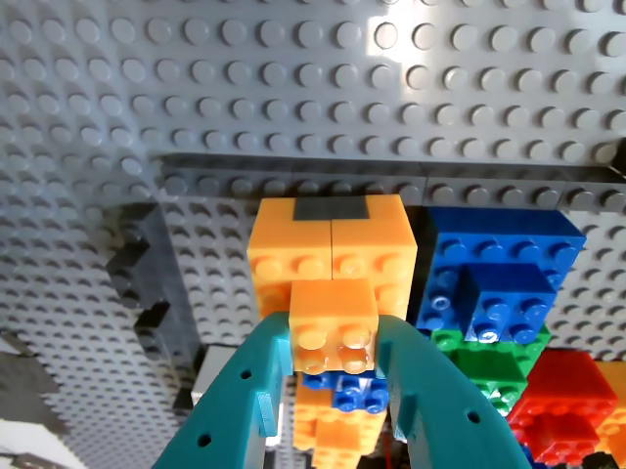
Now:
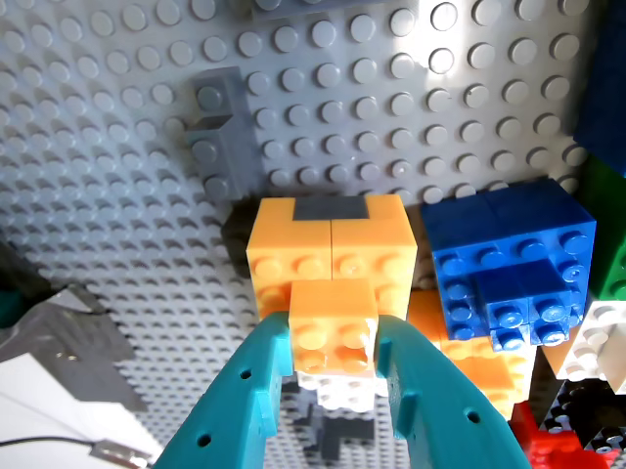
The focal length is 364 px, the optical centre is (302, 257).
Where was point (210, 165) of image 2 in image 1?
[124, 288]
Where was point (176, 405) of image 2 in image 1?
[97, 430]
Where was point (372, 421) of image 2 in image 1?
[271, 451]
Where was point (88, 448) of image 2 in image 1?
[10, 460]
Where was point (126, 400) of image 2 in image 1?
[49, 423]
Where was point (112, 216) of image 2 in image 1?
[45, 288]
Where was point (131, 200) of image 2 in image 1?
[62, 279]
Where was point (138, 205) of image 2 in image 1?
[68, 282]
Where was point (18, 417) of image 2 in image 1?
out of view
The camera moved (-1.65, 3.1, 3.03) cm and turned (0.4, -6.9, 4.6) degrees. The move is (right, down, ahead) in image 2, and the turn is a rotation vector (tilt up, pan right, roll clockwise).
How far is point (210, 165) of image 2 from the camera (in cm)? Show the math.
In image 1: (124, 288)
Lens distortion: small
With the camera's turn undone = (124, 288) rotated by (-0.4, 6.9, -4.6) degrees = (178, 301)
Disparity in y = 301 − 165 = 136 px
Pixels from centre = 301 − 257 = 44 px
Depth = (focal length × move down − pixels from centre × move ahead) ÷ disparity = (364 × 3.1 − 44 × 3.03) ÷ 136 = (1128.4 − 133.32) ÷ 136 = 995.08 ÷ 136 = 7.3 cm
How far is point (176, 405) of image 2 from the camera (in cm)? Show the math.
In image 1: (97, 430)
Lens distortion: small
With the camera's turn undone = (97, 430) rotated by (-0.4, 6.9, -4.6) degrees = (164, 437)
Disparity in y = 437 − 405 = 32 px
Pixels from centre = 437 − 257 = 180 px
Depth = (focal length × move down − pixels from centre × move ahead) ÷ disparity = (364 × 3.1 − 180 × 3.03) ÷ 32 = (1128.4 − 545.4) ÷ 32 = 583 ÷ 32 = 18.2 cm
